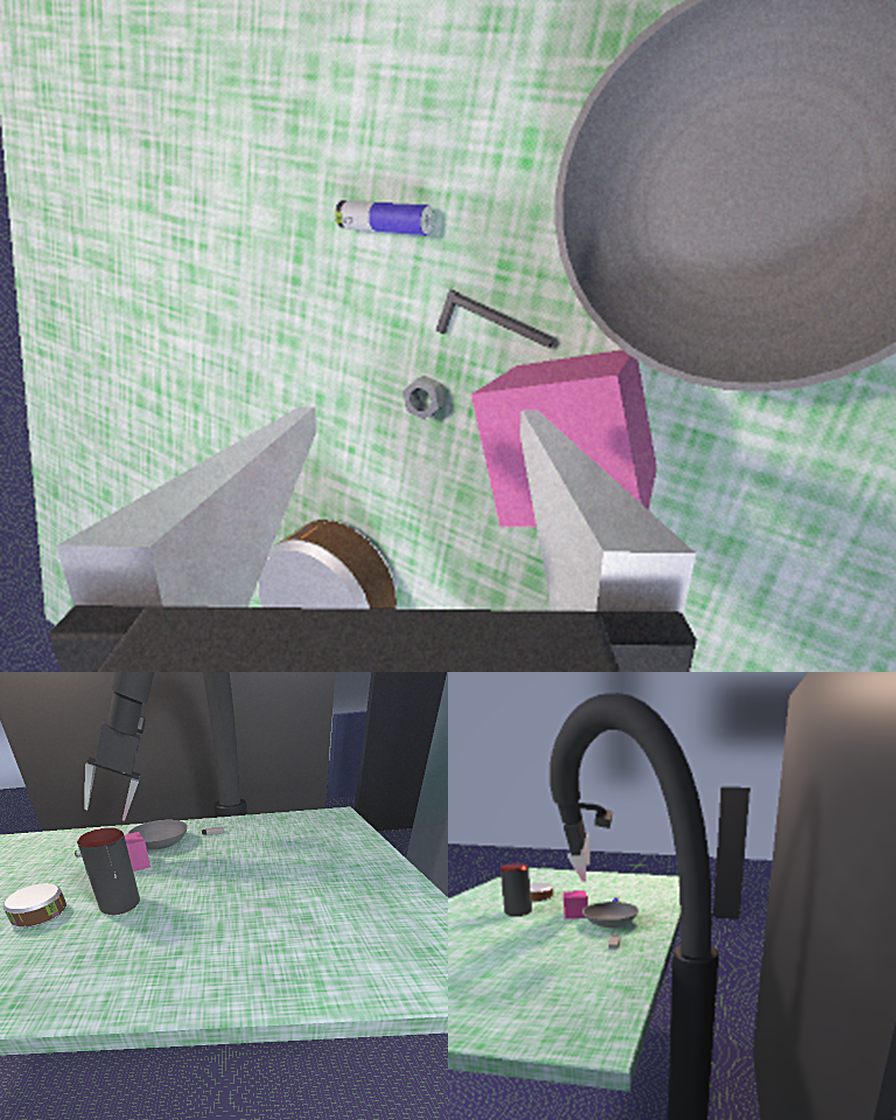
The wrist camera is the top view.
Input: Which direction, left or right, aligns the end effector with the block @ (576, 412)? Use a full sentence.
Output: In the photo, the block @ (576, 412) is found to the right of the gripper.
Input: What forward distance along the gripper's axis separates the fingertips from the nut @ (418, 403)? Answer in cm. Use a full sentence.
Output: Along the tool axis, the nut @ (418, 403) sits beyond the tool tip by 10.9 centimetres.
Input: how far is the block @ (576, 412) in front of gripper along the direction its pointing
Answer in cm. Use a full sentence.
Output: To be level with the block @ (576, 412), the gripper must still advance 2.4 centimetres.
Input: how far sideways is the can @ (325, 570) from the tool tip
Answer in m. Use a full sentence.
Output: Taken left-right from the claw, the can @ (325, 570) is located 0.060 metres left.
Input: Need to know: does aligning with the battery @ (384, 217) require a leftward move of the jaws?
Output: Yes
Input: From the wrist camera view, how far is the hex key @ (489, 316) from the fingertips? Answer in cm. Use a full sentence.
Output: Measured at the fingertips, my distance to the hex key @ (489, 316) is 10.1 centimetres.
